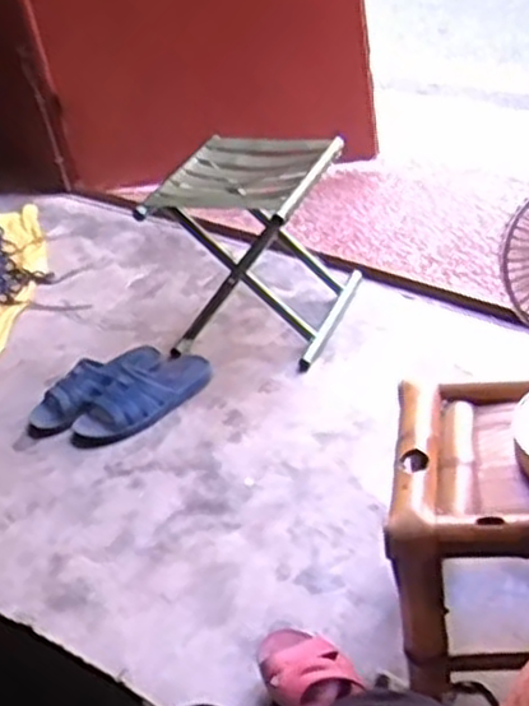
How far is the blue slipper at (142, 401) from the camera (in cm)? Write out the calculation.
Edge pixels: (72, 434), (210, 364)
Actual size parallel to the image plane ~ 25.5 cm
Size in the image = sqrt((210 - 72)**2 + (434 - 364)**2) = 155 px
Focal length ~ 920 px
Depth = focal length * actual size / size in the image = 920 * 25.5 / 155 = 151.4 cm
